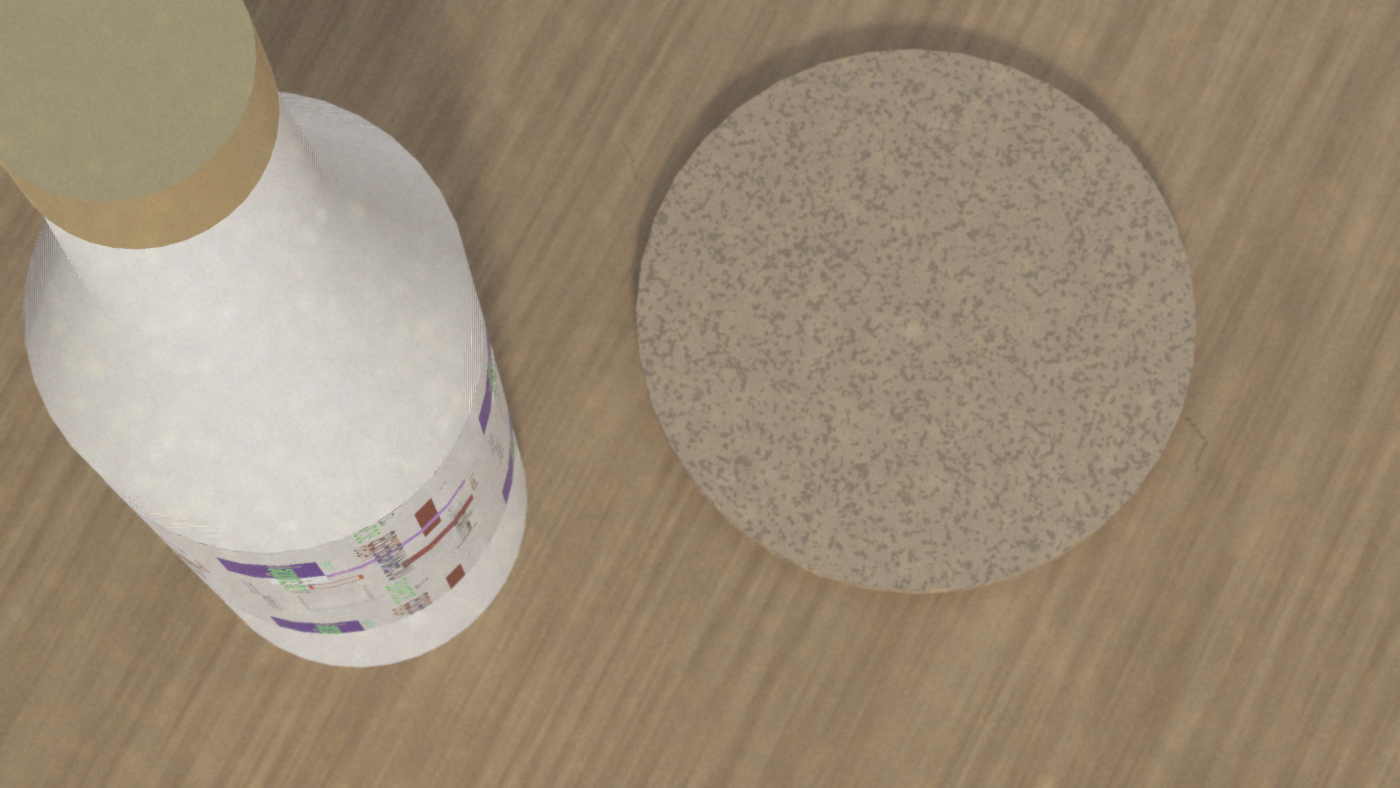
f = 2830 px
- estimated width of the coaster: 10 centimetres
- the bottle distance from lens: 34 centimetres
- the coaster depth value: 52 centimetres
